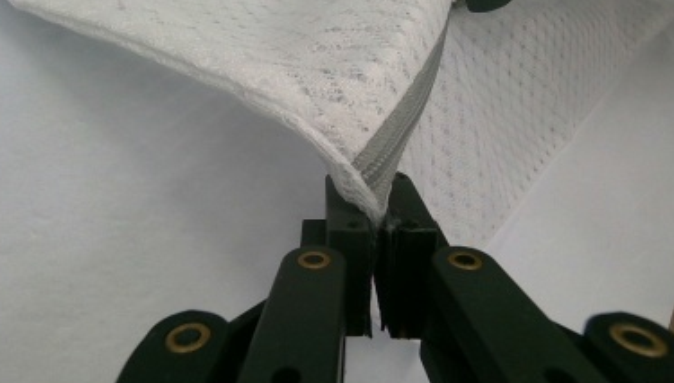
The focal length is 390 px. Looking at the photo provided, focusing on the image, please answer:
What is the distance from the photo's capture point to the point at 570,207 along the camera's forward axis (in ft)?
0.567

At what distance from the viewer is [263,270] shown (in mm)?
121

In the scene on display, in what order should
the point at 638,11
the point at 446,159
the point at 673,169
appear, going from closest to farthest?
1. the point at 446,159
2. the point at 673,169
3. the point at 638,11

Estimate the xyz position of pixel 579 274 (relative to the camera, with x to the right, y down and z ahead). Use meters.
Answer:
(0.102, 0.035, 0.165)

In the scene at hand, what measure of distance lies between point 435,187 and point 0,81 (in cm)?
14.3

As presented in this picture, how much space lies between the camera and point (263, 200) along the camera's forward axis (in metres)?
0.126

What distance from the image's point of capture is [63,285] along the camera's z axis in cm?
10.2

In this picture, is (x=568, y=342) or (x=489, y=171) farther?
(x=489, y=171)

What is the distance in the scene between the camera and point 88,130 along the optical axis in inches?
4.46

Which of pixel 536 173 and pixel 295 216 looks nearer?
pixel 295 216

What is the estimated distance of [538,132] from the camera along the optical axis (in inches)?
6.94

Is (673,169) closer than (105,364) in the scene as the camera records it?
No

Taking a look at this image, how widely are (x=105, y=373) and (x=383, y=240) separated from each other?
3.22 inches

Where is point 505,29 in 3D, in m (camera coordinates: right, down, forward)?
(0.078, -0.075, 0.183)

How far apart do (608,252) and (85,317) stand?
0.657 feet

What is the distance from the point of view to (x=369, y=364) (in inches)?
4.91

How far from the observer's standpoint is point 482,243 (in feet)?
0.498

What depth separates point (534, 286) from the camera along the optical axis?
0.155 meters

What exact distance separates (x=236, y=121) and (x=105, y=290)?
64 millimetres

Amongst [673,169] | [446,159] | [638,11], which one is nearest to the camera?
[446,159]

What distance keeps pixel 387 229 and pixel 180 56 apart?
0.210ft

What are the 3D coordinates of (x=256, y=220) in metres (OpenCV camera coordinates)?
(-0.026, 0.009, 0.124)

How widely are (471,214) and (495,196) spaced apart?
0.048 feet
